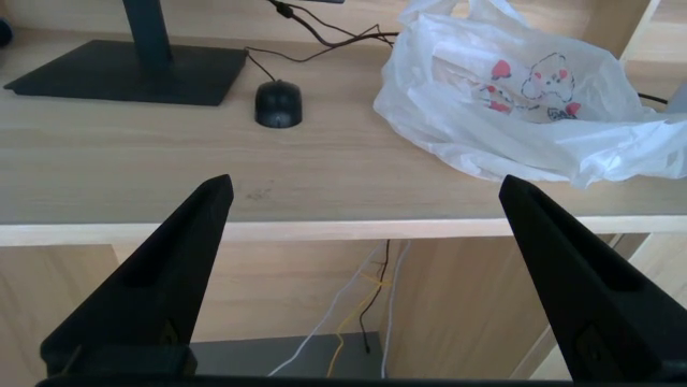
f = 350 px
Operator: Can you see whether point <409, 282> or point <323, 148> is farther from the camera?
Robot: point <409, 282>
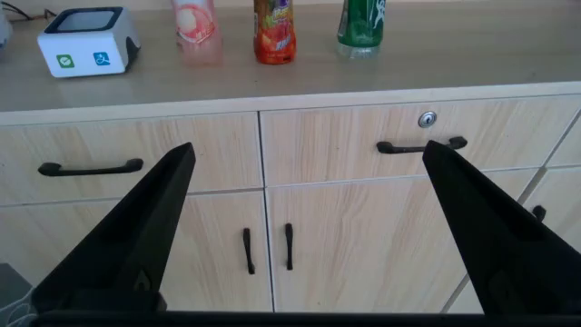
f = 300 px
Operator: Can you see whether the drawers near <345, 144> or point <290, 304> is farther from the camera?
Robot: point <290, 304>
